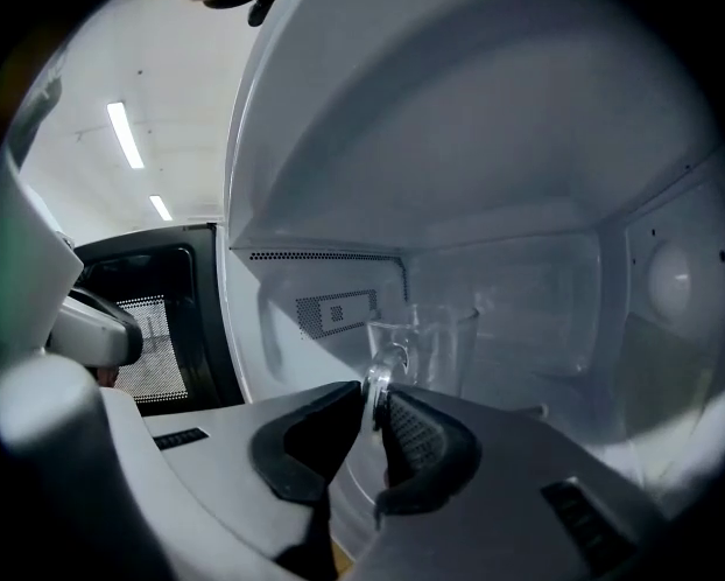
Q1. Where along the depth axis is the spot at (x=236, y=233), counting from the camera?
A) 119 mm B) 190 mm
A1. A) 119 mm

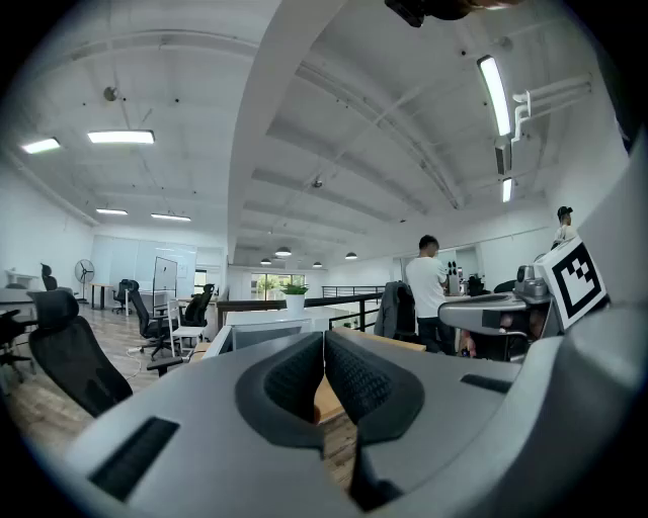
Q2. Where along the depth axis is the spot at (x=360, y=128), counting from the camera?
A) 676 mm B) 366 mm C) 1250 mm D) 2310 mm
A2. D) 2310 mm

